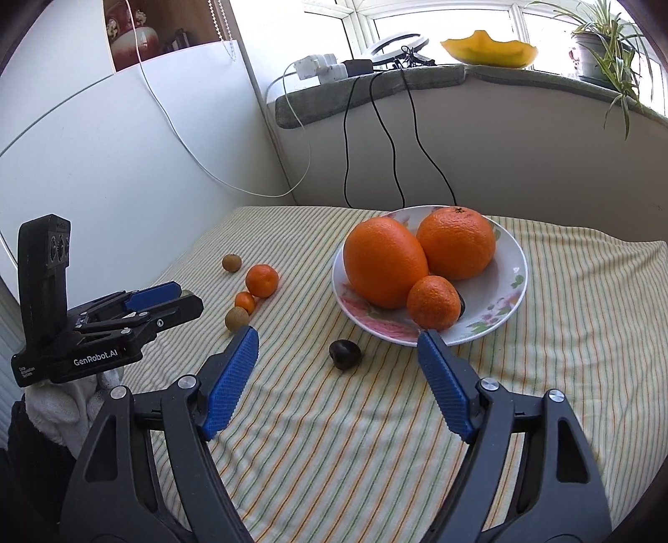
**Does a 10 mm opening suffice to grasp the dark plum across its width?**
No.

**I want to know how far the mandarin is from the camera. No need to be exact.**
It's 154 mm away.

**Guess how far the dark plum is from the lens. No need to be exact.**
The camera is 183 mm from the dark plum.

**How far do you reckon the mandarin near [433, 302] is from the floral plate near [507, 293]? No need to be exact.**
Somewhere around 74 mm.

